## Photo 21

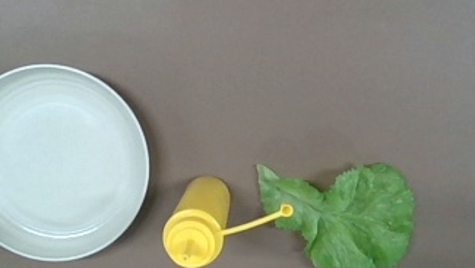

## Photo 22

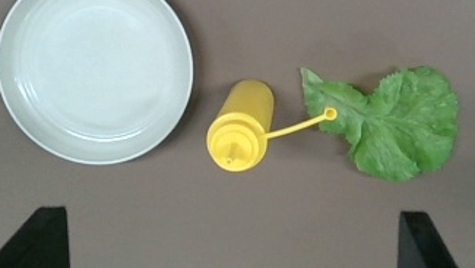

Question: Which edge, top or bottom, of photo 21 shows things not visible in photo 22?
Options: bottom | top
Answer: top

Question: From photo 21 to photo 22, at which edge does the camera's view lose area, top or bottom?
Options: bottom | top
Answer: top

